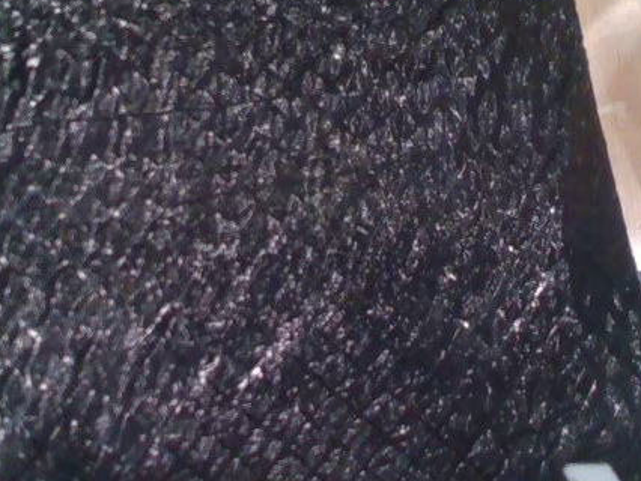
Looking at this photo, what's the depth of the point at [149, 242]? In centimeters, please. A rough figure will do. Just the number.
22
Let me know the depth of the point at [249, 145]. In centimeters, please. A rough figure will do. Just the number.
24
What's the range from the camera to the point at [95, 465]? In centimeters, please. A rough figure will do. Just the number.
20
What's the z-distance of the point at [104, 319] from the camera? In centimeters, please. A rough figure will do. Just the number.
21
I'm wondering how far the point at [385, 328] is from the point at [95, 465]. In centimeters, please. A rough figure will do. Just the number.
8
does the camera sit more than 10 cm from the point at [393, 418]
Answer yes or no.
yes
